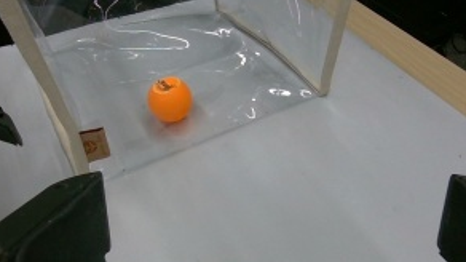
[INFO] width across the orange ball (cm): 4
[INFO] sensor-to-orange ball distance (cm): 30
